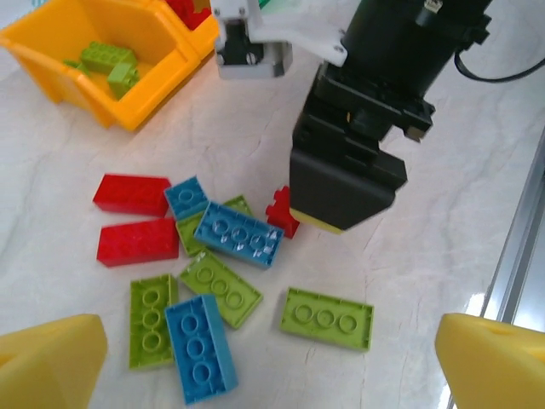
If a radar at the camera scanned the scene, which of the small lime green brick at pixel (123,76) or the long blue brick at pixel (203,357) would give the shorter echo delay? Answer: The long blue brick.
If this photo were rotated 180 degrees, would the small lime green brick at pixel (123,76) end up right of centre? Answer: Yes.
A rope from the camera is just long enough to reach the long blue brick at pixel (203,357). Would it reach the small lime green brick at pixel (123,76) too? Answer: No.
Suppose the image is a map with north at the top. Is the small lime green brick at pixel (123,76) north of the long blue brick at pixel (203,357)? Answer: Yes.
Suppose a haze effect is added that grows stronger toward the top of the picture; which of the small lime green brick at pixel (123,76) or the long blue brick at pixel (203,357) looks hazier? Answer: The small lime green brick.
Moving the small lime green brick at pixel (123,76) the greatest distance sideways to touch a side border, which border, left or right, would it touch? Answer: Right.
